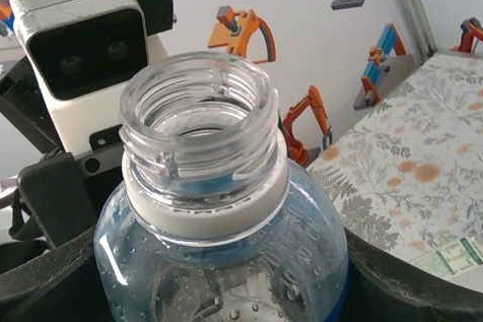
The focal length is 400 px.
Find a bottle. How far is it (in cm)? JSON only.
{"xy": [220, 243], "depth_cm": 8.3}
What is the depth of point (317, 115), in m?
0.905
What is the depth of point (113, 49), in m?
0.146
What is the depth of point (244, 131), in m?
0.073
